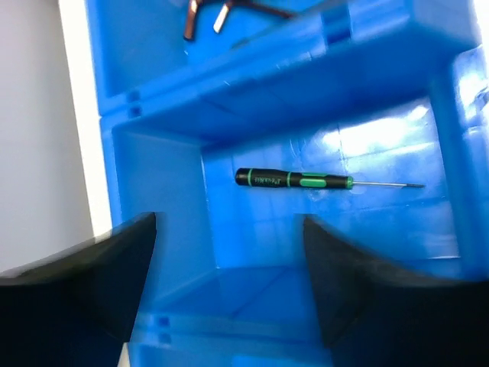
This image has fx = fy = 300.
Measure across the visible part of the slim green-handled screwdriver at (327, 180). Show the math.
Actual size ≈ 15.4 cm
Opposite edges: (235, 176), (424, 185)
Size in pixels = √((424 - 235)² + (185 - 176)²) = 189 px
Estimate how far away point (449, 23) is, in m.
0.15
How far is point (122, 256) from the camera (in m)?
0.11
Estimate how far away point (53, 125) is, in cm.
41.4
